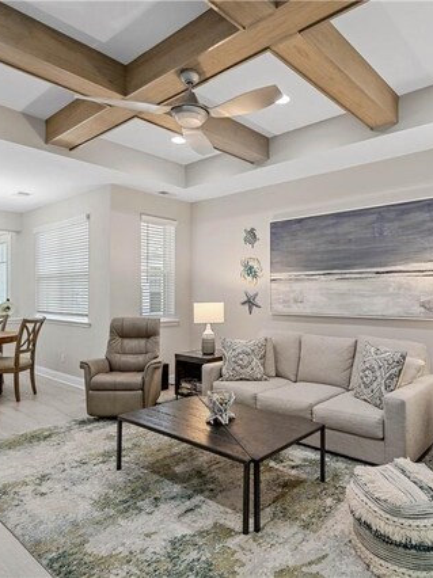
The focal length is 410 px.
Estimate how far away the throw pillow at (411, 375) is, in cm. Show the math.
Edge pixels: (409, 357), (397, 389)
True size ≈ 28.6 cm
Apparent size = sqrt((409 - 397)^2 + (389 - 357)^2) = 34 px
Distance from the camera = focal length * true size / apparent size = 410 * 28.6 / 34 = 344.9 cm
